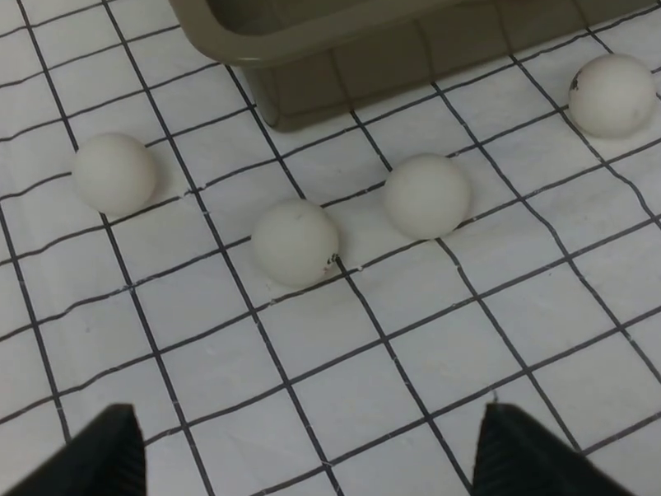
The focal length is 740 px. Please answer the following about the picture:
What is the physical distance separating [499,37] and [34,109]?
0.844 ft

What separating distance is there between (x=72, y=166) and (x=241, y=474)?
173mm

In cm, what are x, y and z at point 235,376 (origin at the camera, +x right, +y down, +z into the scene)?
(-4.2, 5.7, 32.9)

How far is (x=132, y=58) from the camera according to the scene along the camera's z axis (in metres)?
0.43

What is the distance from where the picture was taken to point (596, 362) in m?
0.33

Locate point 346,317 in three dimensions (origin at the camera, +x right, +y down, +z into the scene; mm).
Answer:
(8, 32, 343)

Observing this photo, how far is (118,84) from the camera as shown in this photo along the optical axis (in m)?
0.42

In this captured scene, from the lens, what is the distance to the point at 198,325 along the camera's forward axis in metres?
0.34

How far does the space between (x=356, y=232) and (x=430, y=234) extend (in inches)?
1.45

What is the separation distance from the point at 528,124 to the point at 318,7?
14.4cm

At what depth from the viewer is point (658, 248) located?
1.178ft

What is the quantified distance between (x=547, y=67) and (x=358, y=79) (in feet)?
0.38

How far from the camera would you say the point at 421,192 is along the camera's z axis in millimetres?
343

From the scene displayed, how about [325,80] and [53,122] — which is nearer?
[325,80]

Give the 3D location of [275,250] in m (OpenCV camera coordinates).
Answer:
(-0.025, 0.001, 0.332)

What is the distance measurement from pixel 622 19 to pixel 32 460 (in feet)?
1.27

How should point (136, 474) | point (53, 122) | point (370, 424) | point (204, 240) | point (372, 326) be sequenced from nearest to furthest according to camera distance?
point (136, 474) < point (370, 424) < point (372, 326) < point (204, 240) < point (53, 122)

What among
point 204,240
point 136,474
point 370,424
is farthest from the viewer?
point 204,240

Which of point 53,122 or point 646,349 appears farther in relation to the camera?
point 53,122

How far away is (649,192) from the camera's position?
1.232ft

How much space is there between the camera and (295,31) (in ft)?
1.03

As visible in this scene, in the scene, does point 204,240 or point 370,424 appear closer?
point 370,424

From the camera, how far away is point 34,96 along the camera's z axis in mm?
421
